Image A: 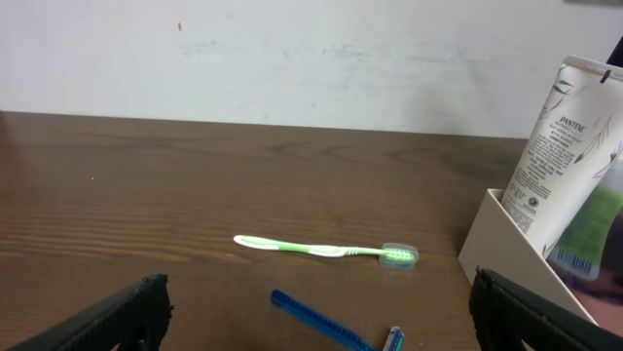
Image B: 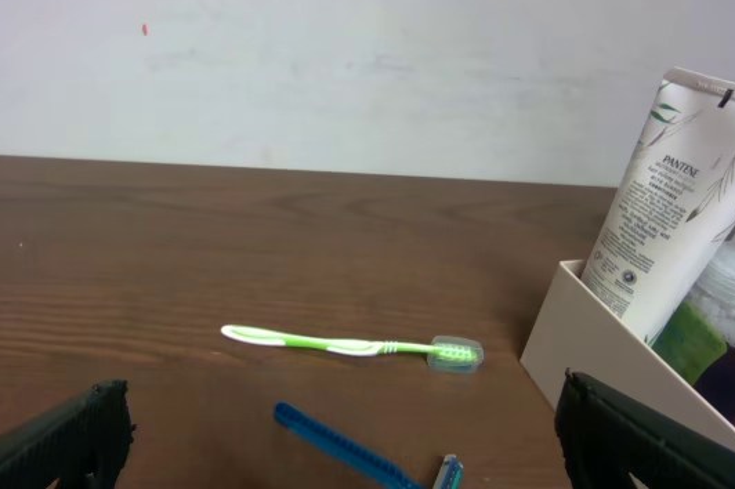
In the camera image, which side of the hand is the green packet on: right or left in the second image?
right
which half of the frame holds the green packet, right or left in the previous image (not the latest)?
right
